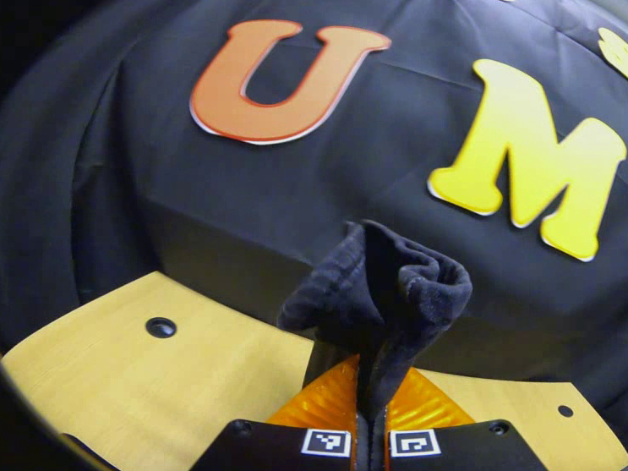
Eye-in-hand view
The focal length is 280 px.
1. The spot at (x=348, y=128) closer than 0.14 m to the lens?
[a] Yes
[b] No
[b] No
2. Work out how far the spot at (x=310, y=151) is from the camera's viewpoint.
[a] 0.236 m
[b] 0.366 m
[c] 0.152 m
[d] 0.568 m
[b] 0.366 m
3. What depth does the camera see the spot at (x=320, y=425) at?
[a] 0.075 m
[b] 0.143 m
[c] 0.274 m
[a] 0.075 m
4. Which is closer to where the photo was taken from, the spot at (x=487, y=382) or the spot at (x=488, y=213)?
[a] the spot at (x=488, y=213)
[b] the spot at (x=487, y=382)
[a] the spot at (x=488, y=213)
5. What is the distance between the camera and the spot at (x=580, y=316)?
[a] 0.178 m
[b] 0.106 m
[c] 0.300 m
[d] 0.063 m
[c] 0.300 m
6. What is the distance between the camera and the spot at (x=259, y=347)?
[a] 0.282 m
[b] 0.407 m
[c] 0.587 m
[b] 0.407 m
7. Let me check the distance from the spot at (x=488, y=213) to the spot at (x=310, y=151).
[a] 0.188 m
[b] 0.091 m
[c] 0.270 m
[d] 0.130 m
[c] 0.270 m
